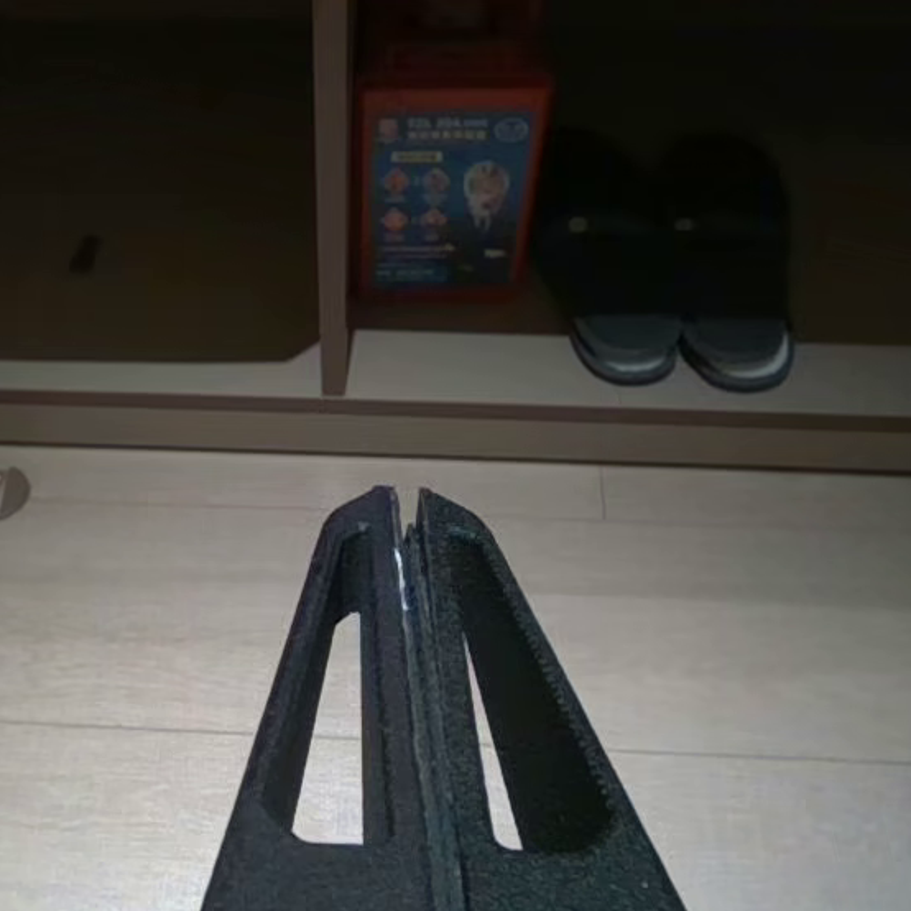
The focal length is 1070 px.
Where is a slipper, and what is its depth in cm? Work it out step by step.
Location: (719, 178)
Edges: (683, 271), (788, 254)
Apparent size = √((788 - 683)² + (271 - 254)²) = 106 px
Actual size ≈ 8.9 cm
Distance from the camera = focal length × actual size / apparent size = 1070 × 8.9 / 106 = 89.8 cm
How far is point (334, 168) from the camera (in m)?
0.66
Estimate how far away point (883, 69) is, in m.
1.02
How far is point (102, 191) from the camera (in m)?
0.96
